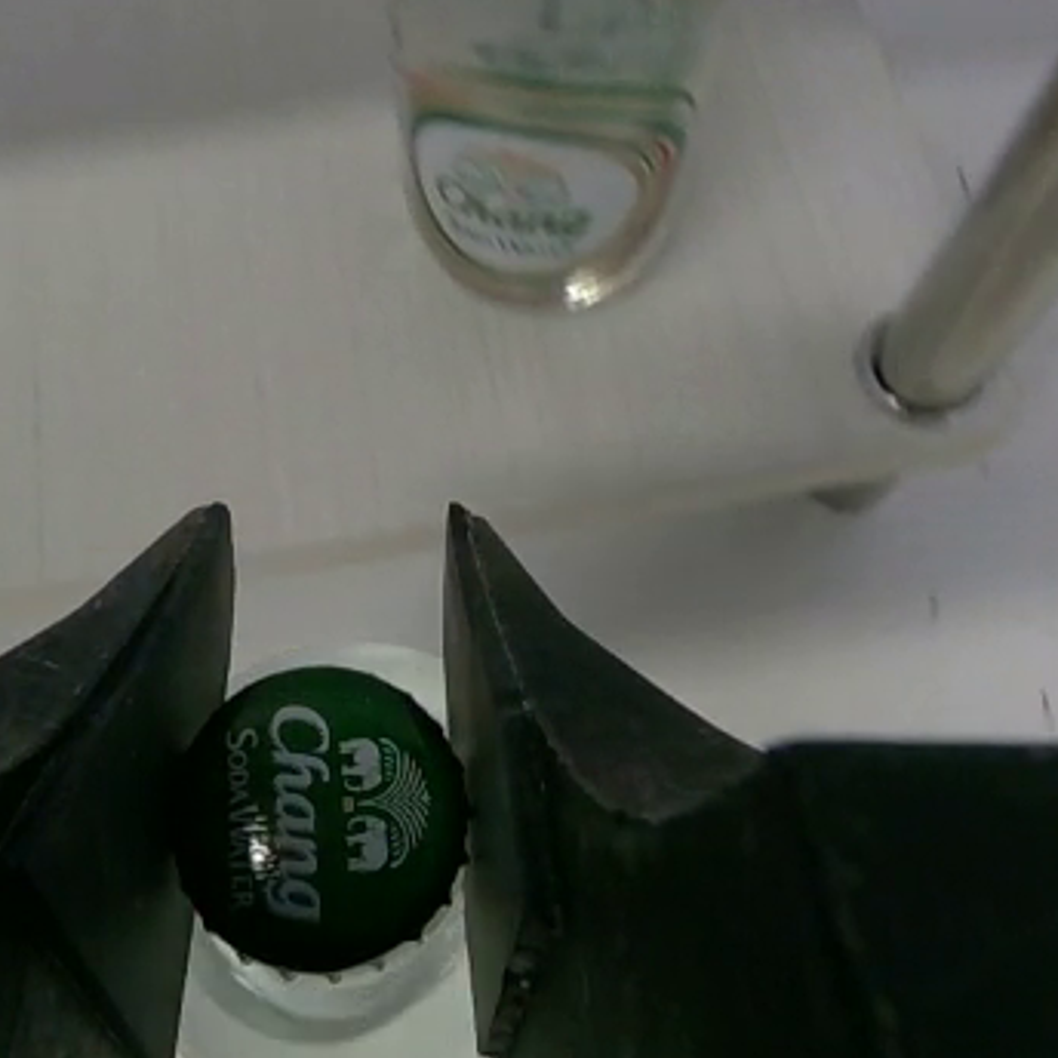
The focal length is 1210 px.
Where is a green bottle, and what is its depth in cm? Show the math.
Position in the image: (324, 816)
Edge pixels: (321, 668), (321, 973)
Span in pixels = 973 - 668 = 305 px
Actual span ≈ 2.6 cm
Distance = focal length · actual span / span in pixels = 1210 · 2.6 / 305 = 10.3 cm
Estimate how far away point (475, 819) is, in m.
0.064
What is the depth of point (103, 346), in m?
0.303
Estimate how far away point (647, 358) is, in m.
0.291
